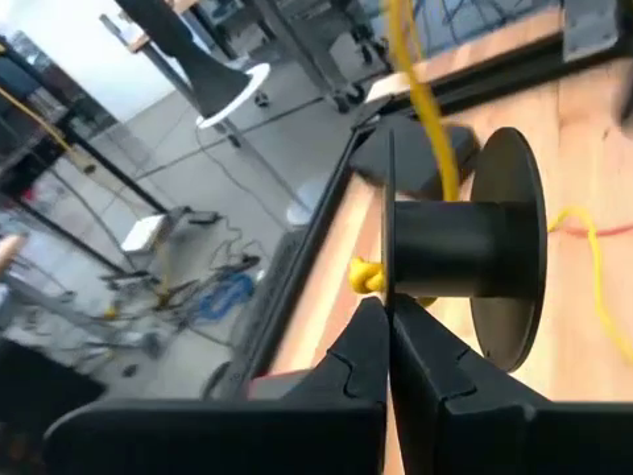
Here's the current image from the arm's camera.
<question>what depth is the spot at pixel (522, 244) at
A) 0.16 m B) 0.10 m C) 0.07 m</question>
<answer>B</answer>
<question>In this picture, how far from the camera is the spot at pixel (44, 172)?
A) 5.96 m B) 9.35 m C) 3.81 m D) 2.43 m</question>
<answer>D</answer>
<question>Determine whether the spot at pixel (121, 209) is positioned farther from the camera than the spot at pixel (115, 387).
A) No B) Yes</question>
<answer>B</answer>
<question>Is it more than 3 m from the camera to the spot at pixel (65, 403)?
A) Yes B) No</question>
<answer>B</answer>
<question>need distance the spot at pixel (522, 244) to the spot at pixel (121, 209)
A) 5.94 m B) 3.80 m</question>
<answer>B</answer>
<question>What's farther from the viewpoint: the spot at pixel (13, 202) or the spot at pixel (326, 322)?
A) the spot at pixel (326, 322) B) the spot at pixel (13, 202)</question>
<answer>B</answer>
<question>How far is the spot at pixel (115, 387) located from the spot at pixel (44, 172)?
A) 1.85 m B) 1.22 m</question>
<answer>B</answer>
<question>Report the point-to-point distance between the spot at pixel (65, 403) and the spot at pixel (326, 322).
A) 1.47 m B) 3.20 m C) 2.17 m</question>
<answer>C</answer>
